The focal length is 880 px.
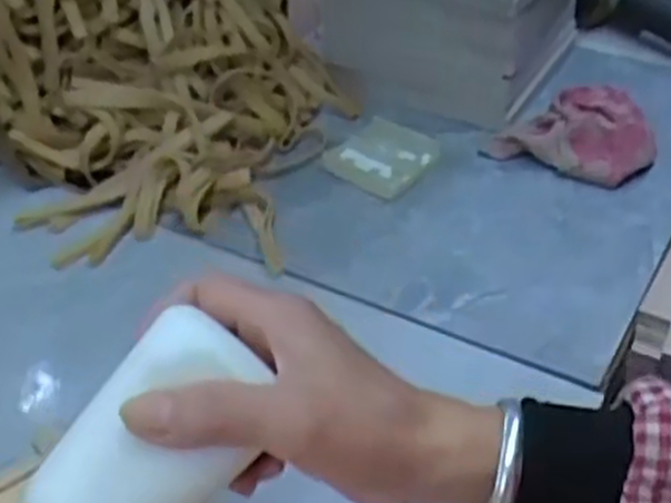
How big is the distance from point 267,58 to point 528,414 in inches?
19.26

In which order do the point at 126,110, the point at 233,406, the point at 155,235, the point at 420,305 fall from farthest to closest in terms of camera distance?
the point at 126,110 > the point at 155,235 > the point at 420,305 > the point at 233,406

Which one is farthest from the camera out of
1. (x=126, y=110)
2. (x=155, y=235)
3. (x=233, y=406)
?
(x=126, y=110)

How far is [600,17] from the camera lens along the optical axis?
0.831 meters

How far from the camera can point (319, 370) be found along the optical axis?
335 mm

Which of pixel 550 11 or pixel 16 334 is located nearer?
pixel 16 334

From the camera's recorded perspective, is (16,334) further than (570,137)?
No

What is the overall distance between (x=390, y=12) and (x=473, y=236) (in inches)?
8.41

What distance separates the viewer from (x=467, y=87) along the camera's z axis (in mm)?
724

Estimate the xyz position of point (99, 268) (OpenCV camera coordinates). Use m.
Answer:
(-0.164, 0.012, 0.624)

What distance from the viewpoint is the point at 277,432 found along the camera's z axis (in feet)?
1.021

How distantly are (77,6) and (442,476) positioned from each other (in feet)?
1.896

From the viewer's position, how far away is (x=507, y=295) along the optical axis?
1.883 feet

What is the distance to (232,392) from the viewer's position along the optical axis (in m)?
0.313

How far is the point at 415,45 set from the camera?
73.5cm

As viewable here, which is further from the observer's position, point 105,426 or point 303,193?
point 303,193

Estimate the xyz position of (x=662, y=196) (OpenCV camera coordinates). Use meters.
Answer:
(0.248, -0.042, 0.651)

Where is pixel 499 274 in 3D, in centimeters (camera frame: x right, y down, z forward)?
(11.1, 1.5, 58.8)

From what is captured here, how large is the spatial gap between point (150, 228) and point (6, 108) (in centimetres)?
16.0

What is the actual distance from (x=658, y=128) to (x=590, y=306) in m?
0.212

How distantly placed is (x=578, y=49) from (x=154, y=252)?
0.445 m

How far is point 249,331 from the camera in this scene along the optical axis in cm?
35.2

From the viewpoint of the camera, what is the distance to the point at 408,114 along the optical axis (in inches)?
29.22
